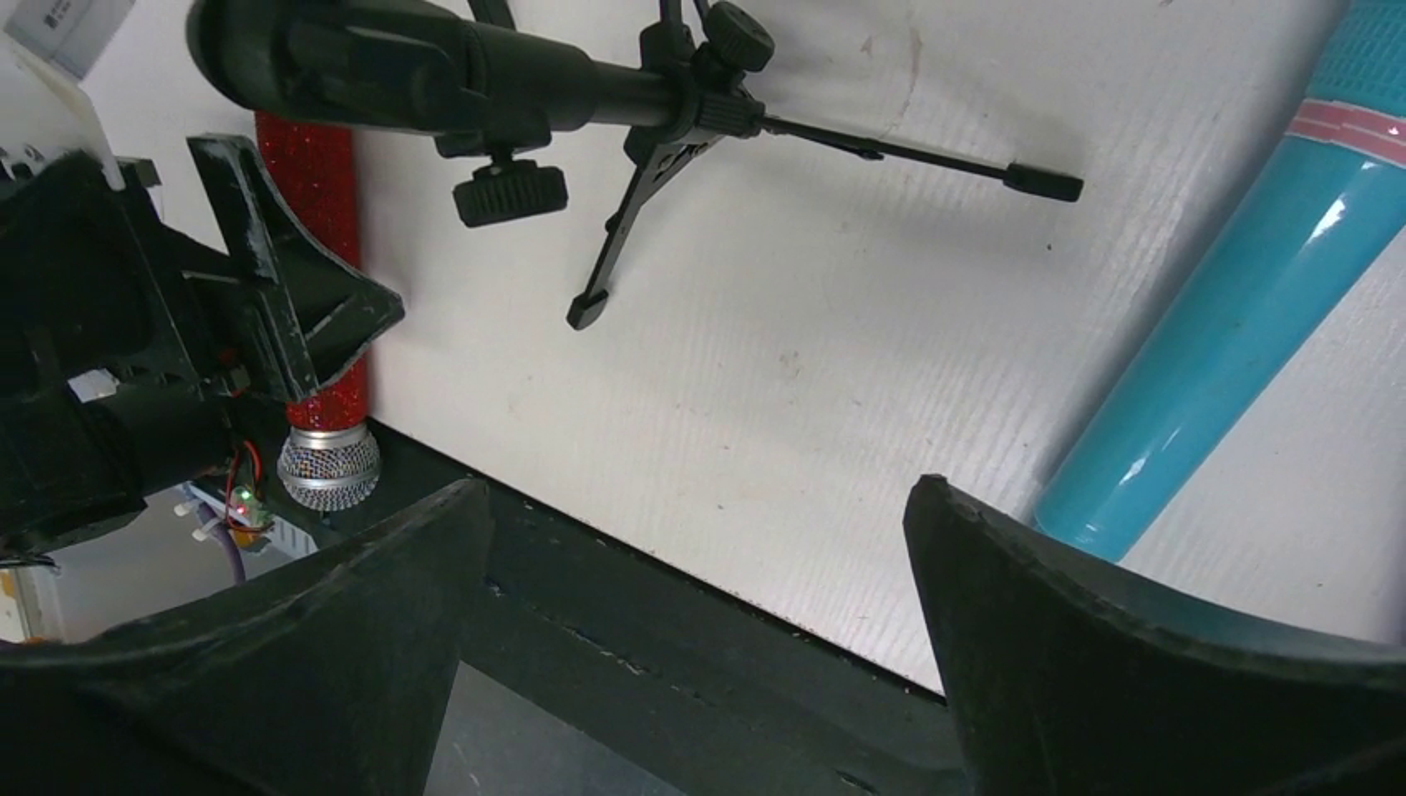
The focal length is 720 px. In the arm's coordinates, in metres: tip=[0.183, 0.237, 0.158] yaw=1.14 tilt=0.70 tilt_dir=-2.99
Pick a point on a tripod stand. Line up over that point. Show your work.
Tripod stand: pixel (358, 62)
Spot straight below the gripper: (859, 346)
Offset right in the picture ≈ -0.024 m
Offset up in the picture ≈ 0.077 m
Picture right, in the arm's axes = (cos(yaw), sin(yaw)) = (cos(1.14), sin(1.14)) = (0.418, 0.909)
Picture up, in the arm's axes = (-sin(yaw), cos(yaw)) = (-0.909, 0.418)
Move = offset right × picture right + offset up × picture up = -0.024 × (0.418, 0.909) + 0.077 × (-0.909, 0.418) = (-0.080, 0.010) m
New position = tip + move = (0.183, 0.237) + (-0.080, 0.010) = (0.103, 0.247) m
Length of the move = √((-0.080)² + 0.010²) = 0.081 m
Lined up to begin with (within 0.02 m)? 0.081 ≥ 0.02, so no
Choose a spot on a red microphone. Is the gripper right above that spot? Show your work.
Red microphone: pixel (329, 463)
Spot straight below the gripper: (859, 346)
Offset right in the picture ≈ -0.268 m
Offset up in the picture ≈ -0.081 m
Picture right, in the arm's axes = (cos(yaw), sin(yaw)) = (cos(1.14), sin(1.14)) = (0.418, 0.909)
Picture up, in the arm's axes = (-sin(yaw), cos(yaw)) = (-0.909, 0.418)
Move = offset right × picture right + offset up × picture up = -0.268 × (0.418, 0.909) + (-0.081) × (-0.909, 0.418) = (-0.038, -0.277) m
New position = tip + move = (0.183, 0.237) + (-0.038, -0.277) = (0.145, -0.040) m
Length of the move = √((-0.038)² + (-0.277)²) = 0.280 m
Lined up (within 0.02 m)? 0.280 ≥ 0.02, so no
